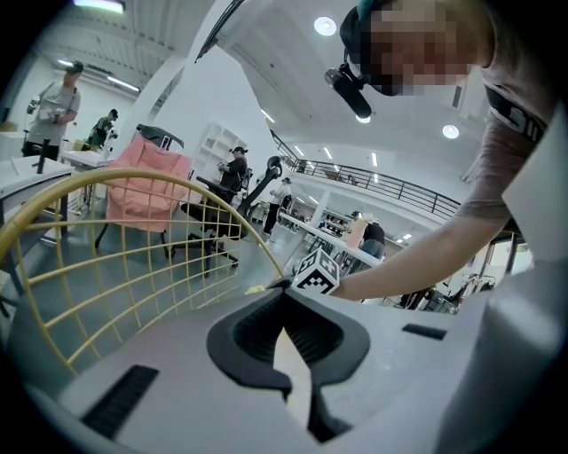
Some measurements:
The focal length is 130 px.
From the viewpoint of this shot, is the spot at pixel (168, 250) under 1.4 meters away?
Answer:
yep
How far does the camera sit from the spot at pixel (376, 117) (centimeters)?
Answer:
approximately 357.4 centimeters
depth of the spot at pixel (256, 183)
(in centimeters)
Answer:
approximately 378.0 centimeters
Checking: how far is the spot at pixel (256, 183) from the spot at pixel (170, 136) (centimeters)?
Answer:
approximately 265.6 centimeters
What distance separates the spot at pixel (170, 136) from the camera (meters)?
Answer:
approximately 1.203 meters
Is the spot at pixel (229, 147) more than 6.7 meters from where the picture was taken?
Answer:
nope
